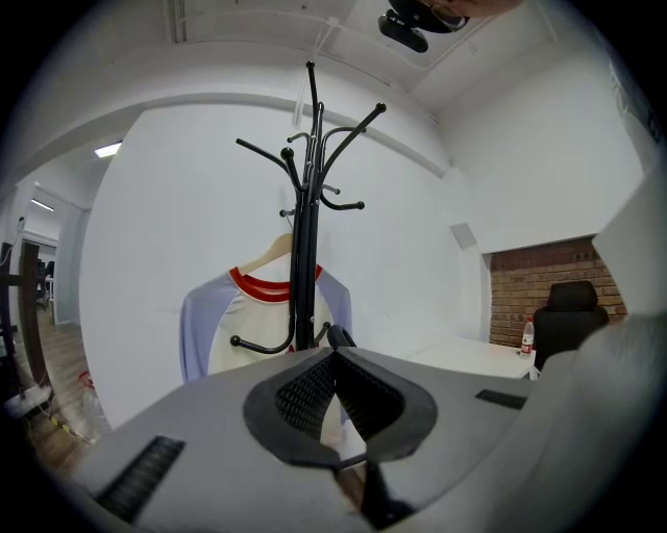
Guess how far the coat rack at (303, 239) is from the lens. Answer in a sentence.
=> The depth is 0.319 meters.
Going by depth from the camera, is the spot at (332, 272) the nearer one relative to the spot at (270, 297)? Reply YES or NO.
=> NO.
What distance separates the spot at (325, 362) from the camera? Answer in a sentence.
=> The camera is 0.091 meters from the spot at (325, 362).
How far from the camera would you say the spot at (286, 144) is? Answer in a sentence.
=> The depth is 0.671 meters.
